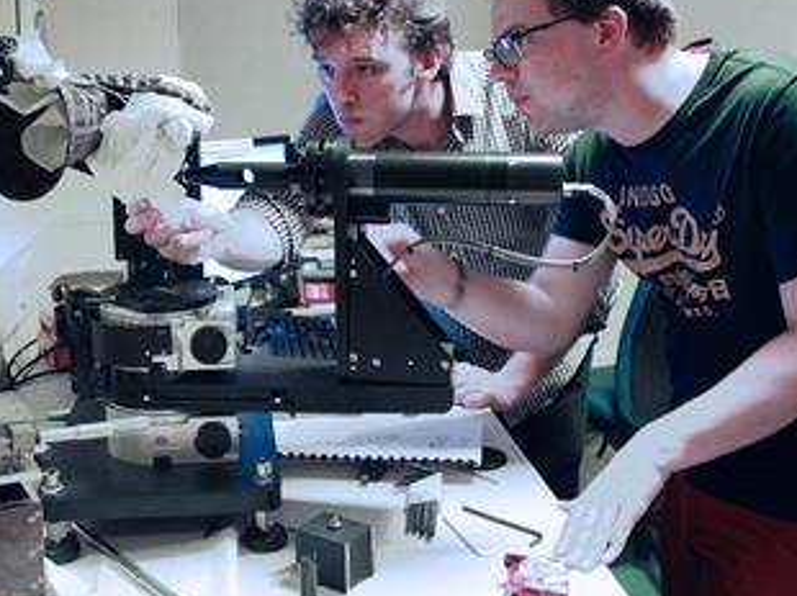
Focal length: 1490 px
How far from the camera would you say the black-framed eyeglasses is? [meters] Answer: ~1.78 meters
